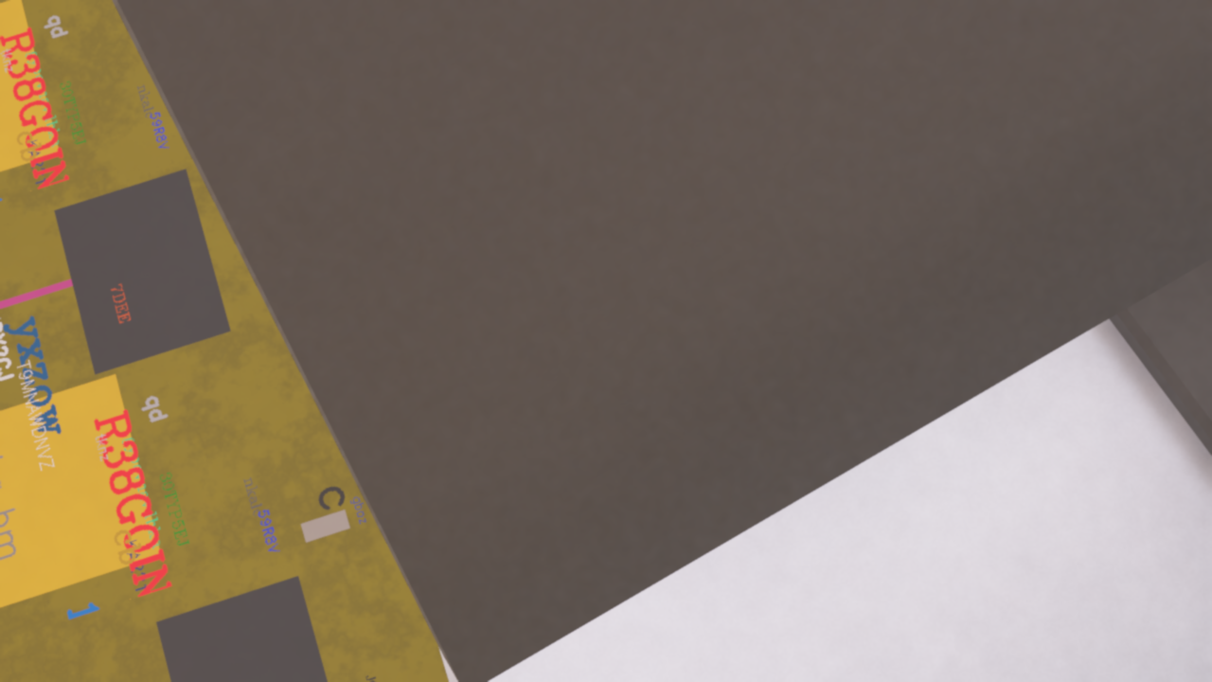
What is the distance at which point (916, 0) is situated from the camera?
30.3 cm

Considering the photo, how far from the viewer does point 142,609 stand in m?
1.252

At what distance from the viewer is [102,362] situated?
131.0cm

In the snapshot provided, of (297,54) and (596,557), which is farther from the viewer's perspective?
(596,557)

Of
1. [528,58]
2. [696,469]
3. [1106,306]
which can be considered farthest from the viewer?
[1106,306]

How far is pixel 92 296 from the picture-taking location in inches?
52.22

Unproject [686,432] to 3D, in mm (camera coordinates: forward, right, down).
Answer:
(385, 13, 14)

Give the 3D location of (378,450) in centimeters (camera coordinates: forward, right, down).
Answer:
(32.8, -3.1, 1.5)

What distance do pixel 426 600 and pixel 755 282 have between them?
0.079 meters

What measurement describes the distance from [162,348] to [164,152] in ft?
0.391

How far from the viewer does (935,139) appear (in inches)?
13.44

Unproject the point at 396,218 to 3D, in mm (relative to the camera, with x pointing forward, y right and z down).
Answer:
(278, -24, -14)

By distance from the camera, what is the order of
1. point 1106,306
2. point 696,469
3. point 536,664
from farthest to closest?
point 536,664 → point 1106,306 → point 696,469

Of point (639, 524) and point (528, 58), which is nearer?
point (528, 58)

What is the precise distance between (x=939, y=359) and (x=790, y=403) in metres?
0.036

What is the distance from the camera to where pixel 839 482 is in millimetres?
541

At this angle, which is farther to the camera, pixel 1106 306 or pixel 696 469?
pixel 1106 306

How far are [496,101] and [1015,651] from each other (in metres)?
0.289

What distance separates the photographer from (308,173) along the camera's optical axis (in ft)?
0.853

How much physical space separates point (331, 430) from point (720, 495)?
4.45 inches

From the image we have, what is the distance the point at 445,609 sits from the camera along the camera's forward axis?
0.393 metres

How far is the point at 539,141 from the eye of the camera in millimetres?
281

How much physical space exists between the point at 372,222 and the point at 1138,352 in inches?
12.01
